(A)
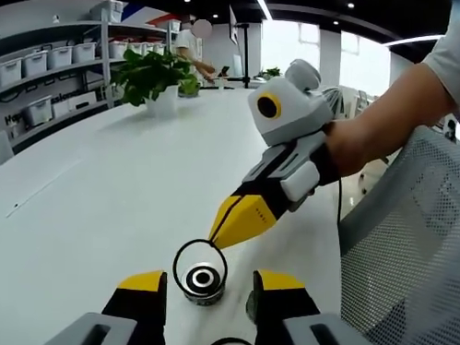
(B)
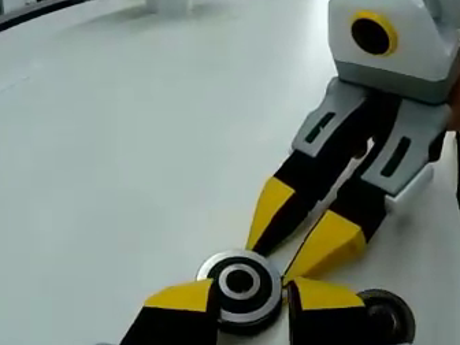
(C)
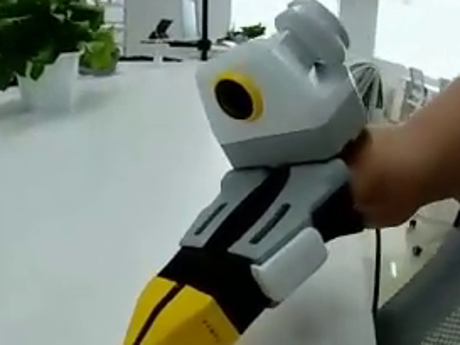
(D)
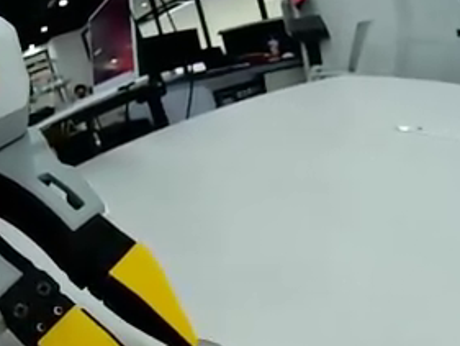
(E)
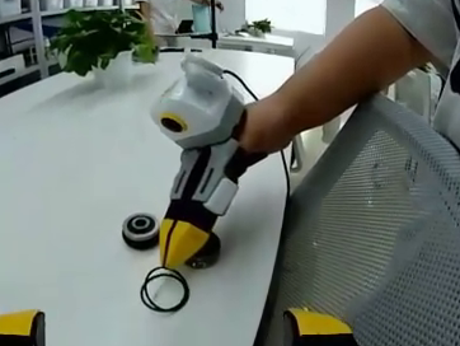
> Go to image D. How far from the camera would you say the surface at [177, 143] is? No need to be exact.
About 570 millimetres from the camera.
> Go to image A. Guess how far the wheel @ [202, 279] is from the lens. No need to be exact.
About 157 millimetres from the camera.
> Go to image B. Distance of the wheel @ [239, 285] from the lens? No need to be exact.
It's 130 millimetres away.
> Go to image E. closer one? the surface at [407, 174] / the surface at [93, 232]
The surface at [407, 174] sits closer.
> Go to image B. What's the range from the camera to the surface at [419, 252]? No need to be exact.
Approximately 160 millimetres.
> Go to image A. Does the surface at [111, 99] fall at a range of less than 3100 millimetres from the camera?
yes
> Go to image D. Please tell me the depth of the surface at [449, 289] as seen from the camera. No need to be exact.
It's roughly 158 millimetres from the lens.
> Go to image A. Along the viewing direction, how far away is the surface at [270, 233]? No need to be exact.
Roughly 235 millimetres.
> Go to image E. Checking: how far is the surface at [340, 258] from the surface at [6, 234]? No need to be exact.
Best guess: 402 millimetres.
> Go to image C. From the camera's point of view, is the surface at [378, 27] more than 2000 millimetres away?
yes
